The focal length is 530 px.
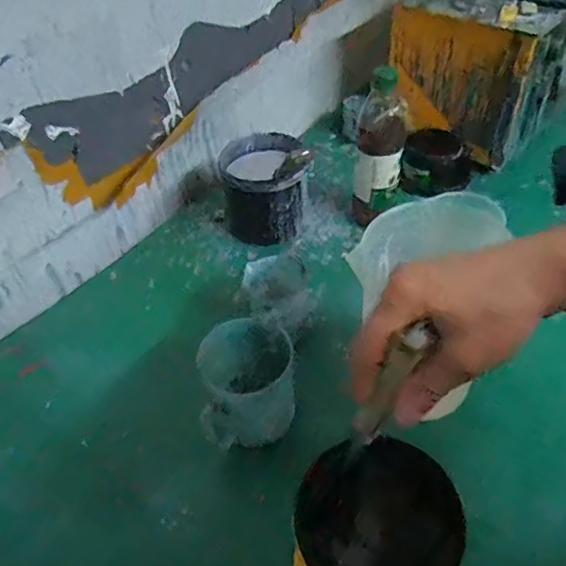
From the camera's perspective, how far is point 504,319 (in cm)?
29.6

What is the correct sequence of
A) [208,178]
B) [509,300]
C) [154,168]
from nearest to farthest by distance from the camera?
[509,300], [154,168], [208,178]

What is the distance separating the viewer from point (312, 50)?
94.3 centimetres

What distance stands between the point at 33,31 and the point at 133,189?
250mm

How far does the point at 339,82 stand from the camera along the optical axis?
102.0 cm

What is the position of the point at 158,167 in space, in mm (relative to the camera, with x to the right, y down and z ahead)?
(-189, -176, 813)

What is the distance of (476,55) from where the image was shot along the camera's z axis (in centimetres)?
82.4

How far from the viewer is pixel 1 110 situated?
0.603 meters

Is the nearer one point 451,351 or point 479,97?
point 451,351

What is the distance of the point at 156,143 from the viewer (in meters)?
0.789

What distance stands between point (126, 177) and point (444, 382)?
0.599 metres

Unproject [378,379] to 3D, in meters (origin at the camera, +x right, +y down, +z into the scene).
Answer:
(0.061, 0.062, 0.340)

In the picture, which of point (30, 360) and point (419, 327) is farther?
point (30, 360)

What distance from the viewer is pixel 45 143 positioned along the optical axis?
65.7 centimetres

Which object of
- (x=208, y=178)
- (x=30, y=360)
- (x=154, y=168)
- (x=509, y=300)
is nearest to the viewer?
(x=509, y=300)

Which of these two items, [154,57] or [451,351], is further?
[154,57]

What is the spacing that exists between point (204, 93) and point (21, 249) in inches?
13.87

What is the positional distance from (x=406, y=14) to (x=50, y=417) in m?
0.759

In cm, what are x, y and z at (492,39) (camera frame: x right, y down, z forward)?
(31.1, -36.2, 79.2)

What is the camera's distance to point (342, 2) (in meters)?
0.954

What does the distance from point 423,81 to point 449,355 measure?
2.317 feet

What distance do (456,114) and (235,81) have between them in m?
0.374

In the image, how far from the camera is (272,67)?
912mm
